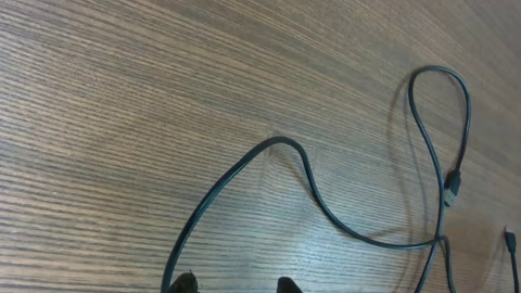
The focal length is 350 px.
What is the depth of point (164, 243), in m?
0.176
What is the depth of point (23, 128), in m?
0.144
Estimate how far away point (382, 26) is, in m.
0.269
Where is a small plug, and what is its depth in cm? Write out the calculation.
Pixel: (453, 181)
Edges: (447, 205), (455, 170)
Size in the image = sqrt((455 - 447)^2 + (205 - 170)^2) = 36 px
Physical size: about 3.3 cm
Distance = focal length * physical size / size in the image = 350 * 3.3 / 36 = 32.1 cm
